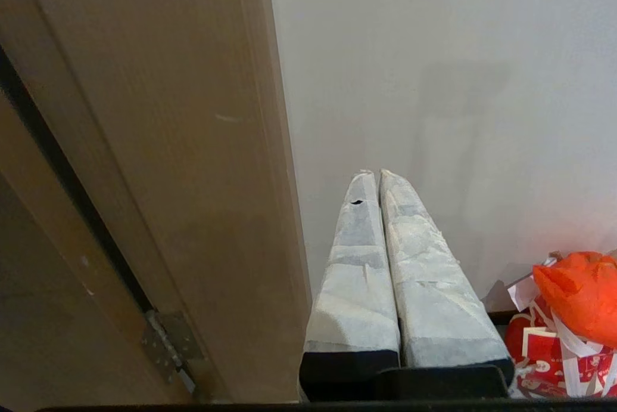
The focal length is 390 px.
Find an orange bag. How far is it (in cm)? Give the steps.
Pixel: (595, 293)
Edge pixels: (586, 251), (608, 346)
Apparent size = √((608 - 586)² + (346 - 251)²) = 98 px
Actual size ≈ 18.9 cm
Depth = focal length · actual size / apparent size = 390 · 18.9 / 98 = 75.2 cm
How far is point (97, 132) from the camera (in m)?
0.428
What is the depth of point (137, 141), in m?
0.427
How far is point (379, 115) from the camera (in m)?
0.604
